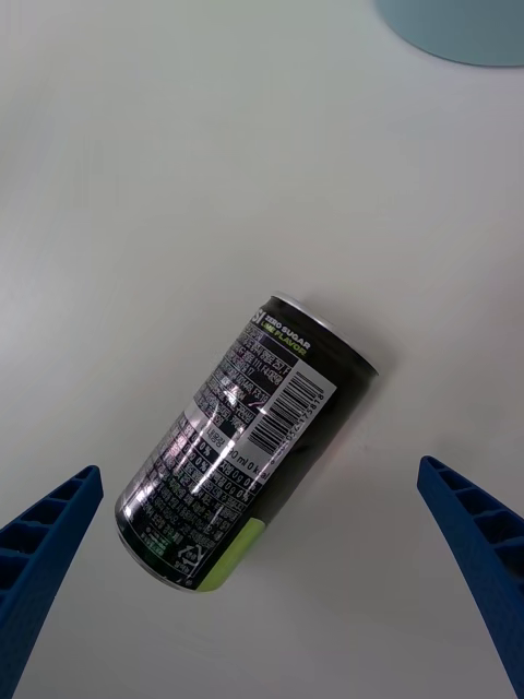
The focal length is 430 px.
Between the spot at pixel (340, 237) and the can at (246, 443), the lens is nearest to the can at (246, 443).
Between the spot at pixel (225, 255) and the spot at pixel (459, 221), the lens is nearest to the spot at pixel (459, 221).
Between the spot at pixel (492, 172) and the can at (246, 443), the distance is 16 centimeters.
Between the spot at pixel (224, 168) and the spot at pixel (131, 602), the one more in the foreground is the spot at pixel (131, 602).
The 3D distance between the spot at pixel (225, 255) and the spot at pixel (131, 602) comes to 17 centimeters.
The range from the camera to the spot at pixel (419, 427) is 18 centimeters.
